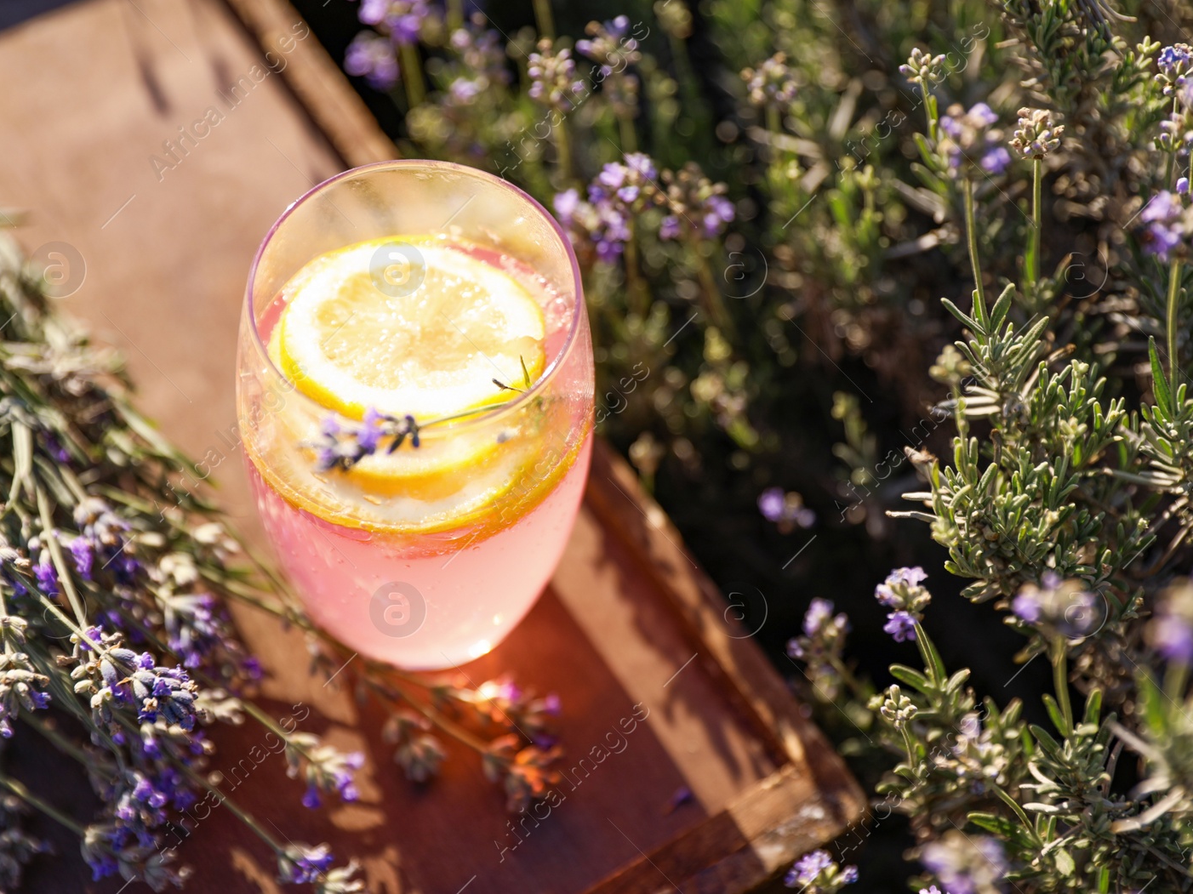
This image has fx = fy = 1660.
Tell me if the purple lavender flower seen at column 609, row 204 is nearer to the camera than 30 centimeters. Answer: nope
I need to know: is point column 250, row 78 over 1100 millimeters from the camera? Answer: nope
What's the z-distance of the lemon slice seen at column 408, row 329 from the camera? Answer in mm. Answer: about 363 millimeters
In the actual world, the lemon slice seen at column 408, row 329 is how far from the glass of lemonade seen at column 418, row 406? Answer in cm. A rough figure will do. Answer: about 2 centimeters
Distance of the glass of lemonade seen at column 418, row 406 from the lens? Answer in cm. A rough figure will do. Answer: about 35 centimeters
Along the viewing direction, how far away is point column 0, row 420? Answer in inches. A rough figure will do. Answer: about 15 inches
